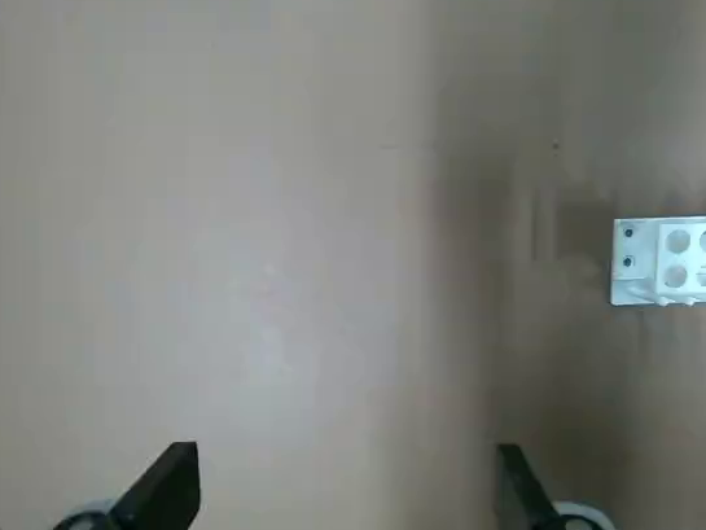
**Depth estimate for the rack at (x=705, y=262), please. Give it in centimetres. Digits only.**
47.0

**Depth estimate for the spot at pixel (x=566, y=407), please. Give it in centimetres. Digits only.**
59.6

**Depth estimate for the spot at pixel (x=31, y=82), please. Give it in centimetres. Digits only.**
56.9

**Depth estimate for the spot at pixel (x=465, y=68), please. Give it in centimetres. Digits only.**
54.7

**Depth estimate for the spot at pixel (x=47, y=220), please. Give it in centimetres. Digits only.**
59.0

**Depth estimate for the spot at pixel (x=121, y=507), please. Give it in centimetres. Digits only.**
11.3

